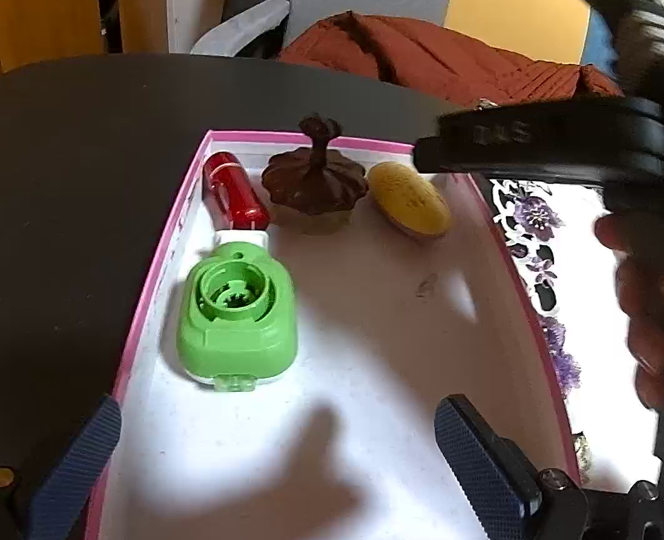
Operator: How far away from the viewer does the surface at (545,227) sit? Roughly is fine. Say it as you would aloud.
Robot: eleven inches
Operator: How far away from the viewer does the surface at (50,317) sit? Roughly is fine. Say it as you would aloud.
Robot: seven inches
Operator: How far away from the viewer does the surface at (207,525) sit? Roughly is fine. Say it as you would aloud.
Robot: five inches
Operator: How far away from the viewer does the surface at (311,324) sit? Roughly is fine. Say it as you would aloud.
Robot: eight inches
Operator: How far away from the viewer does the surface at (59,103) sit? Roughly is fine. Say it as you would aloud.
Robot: thirteen inches
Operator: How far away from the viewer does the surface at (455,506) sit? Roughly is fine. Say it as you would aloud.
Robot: six inches
